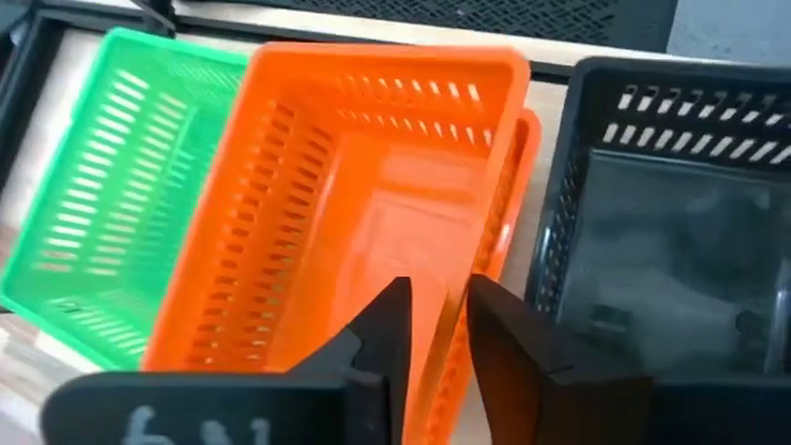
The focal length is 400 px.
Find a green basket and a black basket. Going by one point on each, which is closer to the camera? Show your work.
Green basket: pixel (111, 197), depth ≈ 23.3 cm
Black basket: pixel (669, 211), depth ≈ 18.0 cm
Comparison: 18.0 < 23.3
Closer to the camera: black basket
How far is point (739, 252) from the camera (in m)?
0.169
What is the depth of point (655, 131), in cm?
17.0
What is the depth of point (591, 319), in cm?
18.1
